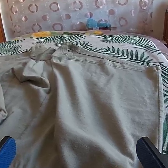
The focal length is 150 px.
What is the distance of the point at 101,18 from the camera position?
6.530ft

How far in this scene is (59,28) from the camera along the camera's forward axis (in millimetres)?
2127

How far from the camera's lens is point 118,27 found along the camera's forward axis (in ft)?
6.547

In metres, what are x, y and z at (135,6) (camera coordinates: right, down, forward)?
(0.701, -1.056, 1.797)

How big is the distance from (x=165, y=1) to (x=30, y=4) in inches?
76.01

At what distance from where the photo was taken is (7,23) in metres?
2.124

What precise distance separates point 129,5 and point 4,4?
1.843 metres

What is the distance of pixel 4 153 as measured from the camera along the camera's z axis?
0.271ft

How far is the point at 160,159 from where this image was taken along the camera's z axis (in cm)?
7.7

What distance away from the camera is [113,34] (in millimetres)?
1443

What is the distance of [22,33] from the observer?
86.98 inches

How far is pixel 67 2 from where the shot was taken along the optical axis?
74.99 inches

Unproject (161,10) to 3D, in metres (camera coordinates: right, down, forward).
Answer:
(1.093, -1.057, 1.782)

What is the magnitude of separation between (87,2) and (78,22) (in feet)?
1.041

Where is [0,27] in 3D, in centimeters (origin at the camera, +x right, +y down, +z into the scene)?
(-129.6, -91.3, 203.8)

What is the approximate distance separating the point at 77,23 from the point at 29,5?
778 mm
